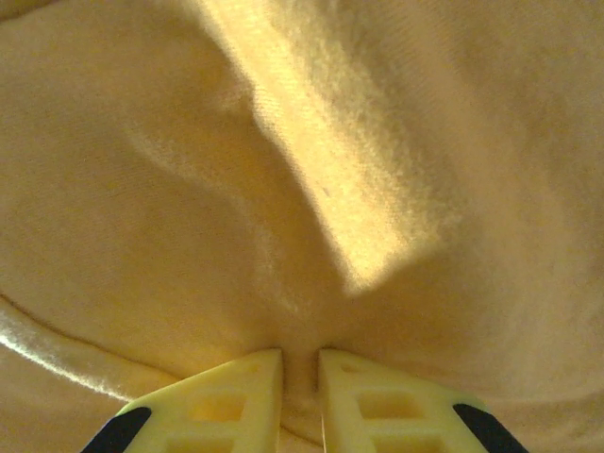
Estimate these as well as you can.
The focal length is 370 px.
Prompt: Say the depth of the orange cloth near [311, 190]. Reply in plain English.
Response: Estimated at 8.0 cm.

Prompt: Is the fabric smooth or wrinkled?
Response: Wrinkled

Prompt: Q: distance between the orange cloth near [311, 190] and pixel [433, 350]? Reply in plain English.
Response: It's about 5.1 cm.

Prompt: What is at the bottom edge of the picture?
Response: Yellow gripper fingers

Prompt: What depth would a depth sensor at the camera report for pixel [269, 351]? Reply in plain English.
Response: Close to 8.5 cm.

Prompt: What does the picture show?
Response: A close-up of soft, golden-yellow fabric with two yellow gripper fingers in front of it.

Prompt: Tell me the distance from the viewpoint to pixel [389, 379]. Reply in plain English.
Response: 7.2 cm.

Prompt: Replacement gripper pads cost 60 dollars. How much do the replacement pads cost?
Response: 60 dollars

